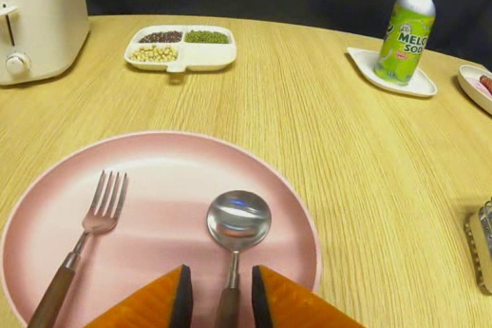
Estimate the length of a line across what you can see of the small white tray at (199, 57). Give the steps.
True size ≈ 16.0 cm
Edge pixels: (125, 48), (236, 48)
Size in the image = 236 − 125 = 111 px
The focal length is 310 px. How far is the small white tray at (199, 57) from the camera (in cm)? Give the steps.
Depth = focal length × true size ÷ size in the image = 310 × 16.0 ÷ 111 = 44.7 cm
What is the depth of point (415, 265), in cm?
18.9
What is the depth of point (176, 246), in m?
0.19
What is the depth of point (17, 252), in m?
0.16
